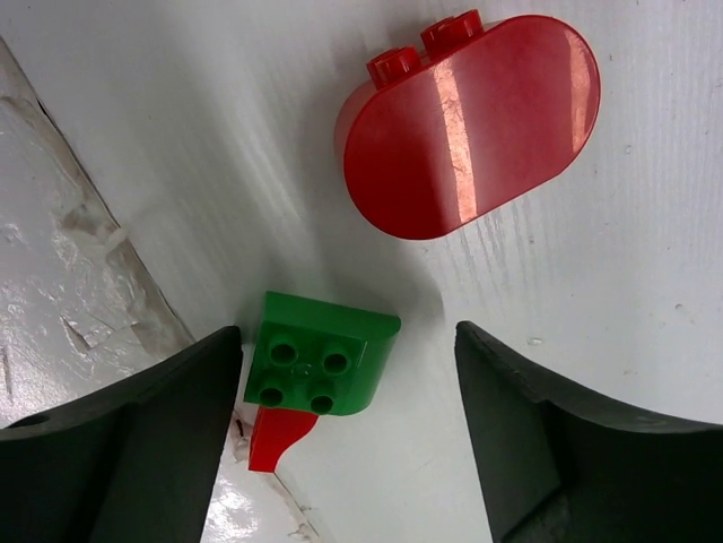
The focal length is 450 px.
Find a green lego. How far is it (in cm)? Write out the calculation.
Pixel: (321, 369)
Edge pixels: (255, 346), (381, 371)
Size in the image = √((381 − 255)² + (371 − 346)²) = 128 px
True size ≈ 4.2 cm
Distance = focal length × true size ÷ size in the image = 450 × 4.2 ÷ 128 = 14.8 cm
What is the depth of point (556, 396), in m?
0.08
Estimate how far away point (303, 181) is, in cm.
13.2
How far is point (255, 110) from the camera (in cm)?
12.2
